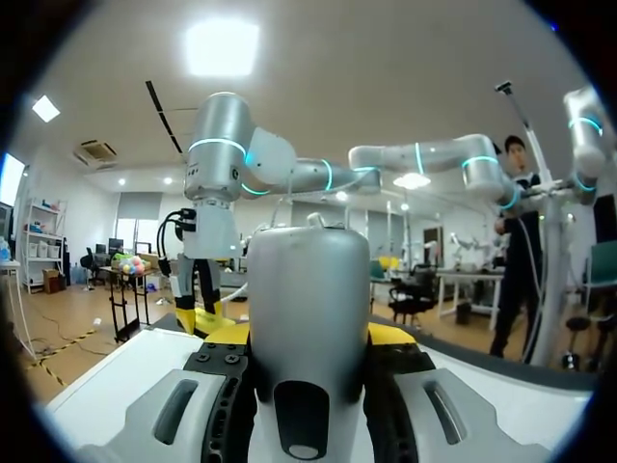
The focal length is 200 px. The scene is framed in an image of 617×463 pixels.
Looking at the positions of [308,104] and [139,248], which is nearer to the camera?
[308,104]

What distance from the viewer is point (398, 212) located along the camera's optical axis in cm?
493.4

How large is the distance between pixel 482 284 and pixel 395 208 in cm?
294.0

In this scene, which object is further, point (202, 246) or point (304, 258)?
point (202, 246)

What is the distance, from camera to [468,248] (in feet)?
9.897

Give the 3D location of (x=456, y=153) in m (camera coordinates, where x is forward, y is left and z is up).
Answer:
(0.442, -0.409, 0.243)

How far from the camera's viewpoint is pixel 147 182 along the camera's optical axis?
3488 mm

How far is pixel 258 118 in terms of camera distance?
2.186 meters

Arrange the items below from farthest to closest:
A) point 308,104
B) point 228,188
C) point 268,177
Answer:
point 308,104 → point 268,177 → point 228,188

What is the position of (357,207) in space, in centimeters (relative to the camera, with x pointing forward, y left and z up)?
(507.1, -111.1, 78.4)

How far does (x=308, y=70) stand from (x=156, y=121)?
81.05 inches

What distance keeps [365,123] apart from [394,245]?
10.853ft

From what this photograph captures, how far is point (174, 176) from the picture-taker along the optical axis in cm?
348.1

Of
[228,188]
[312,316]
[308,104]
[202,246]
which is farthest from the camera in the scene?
[308,104]

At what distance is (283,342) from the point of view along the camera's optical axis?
0.069 metres

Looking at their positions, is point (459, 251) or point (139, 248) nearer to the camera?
point (459, 251)

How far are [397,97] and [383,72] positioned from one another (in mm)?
410

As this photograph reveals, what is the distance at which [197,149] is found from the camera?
0.246 metres

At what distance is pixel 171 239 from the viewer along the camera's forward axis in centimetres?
412.6

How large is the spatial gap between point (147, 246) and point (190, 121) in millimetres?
3509

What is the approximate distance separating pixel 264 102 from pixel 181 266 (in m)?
2.332

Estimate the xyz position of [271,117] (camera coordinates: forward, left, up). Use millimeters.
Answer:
(2196, 525, 1521)

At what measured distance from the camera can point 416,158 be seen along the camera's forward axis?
511mm
